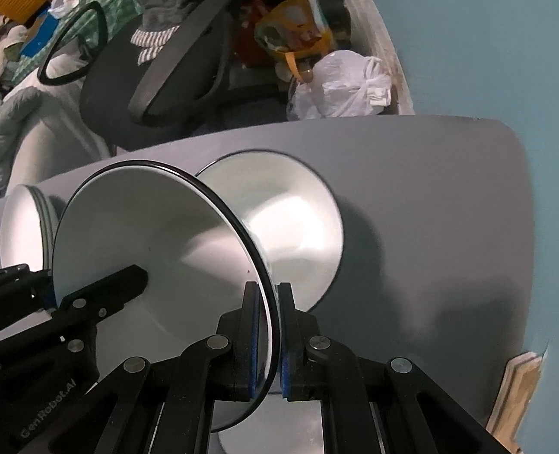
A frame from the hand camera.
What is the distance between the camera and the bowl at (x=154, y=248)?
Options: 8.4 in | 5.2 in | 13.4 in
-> 5.2 in
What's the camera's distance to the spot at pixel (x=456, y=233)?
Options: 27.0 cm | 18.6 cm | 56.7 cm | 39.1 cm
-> 18.6 cm
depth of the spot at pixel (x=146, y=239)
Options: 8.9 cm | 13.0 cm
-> 13.0 cm
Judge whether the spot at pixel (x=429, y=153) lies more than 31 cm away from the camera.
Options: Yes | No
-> No
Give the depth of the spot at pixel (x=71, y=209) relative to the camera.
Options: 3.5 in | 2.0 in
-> 3.5 in
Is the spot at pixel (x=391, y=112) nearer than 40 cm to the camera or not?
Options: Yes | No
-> No
